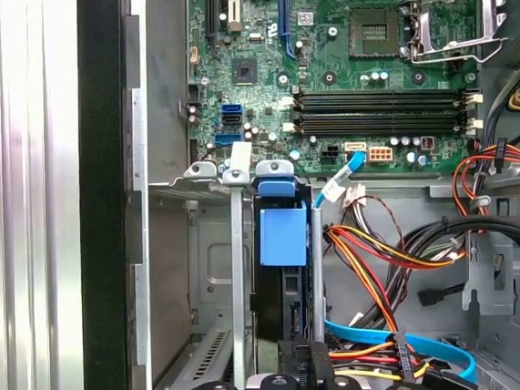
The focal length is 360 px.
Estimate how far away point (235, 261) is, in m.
0.169
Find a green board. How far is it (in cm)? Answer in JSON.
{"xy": [337, 55], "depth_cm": 30.3}
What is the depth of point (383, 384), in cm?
15.6
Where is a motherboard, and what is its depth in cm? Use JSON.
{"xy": [309, 77], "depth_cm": 30.4}
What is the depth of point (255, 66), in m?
0.304
